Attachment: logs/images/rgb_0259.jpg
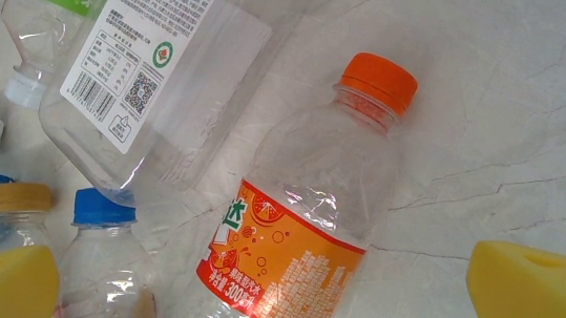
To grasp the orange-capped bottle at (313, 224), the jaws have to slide right.
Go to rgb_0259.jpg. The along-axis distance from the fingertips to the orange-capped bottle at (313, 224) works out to 4.7 centimetres.
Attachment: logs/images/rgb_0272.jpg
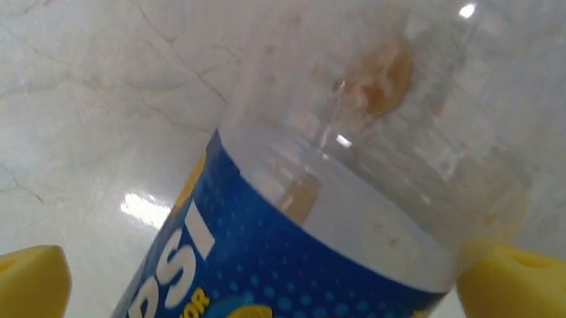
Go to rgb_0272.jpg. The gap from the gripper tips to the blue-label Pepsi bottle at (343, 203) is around 3.6 centimetres.
